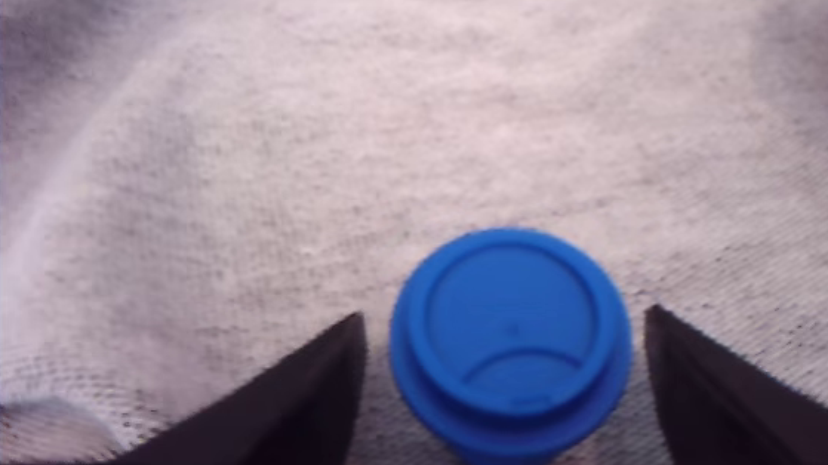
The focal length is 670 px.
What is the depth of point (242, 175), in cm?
15.9
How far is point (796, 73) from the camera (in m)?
0.183
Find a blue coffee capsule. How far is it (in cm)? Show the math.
Pixel: (511, 348)
Edges: (425, 258), (595, 428)
Apparent span = sqrt((595 - 425)^2 + (428 - 258)^2) = 240 px
Actual span: about 3.4 cm
Distance = focal length * actual span / apparent span = 670 * 3.4 / 240 = 9.5 cm
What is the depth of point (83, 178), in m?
0.146
